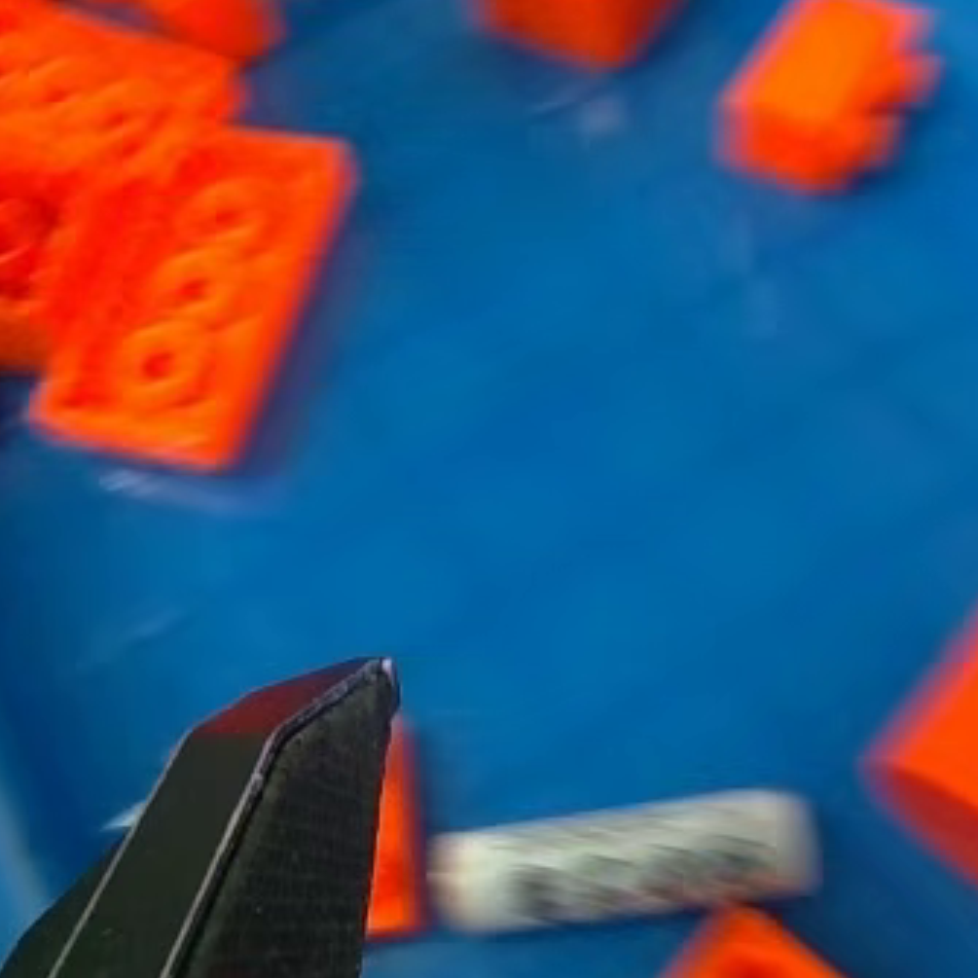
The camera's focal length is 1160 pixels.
From the image, estimate how long the battery really is. Give it in inches. Roughly is fine. Use a full sentence.
Answer: Taking its longest dimension, the battery measures about 2 inches.
Let me know whether the battery exceeds 1.3 inches in width.
Answer: No
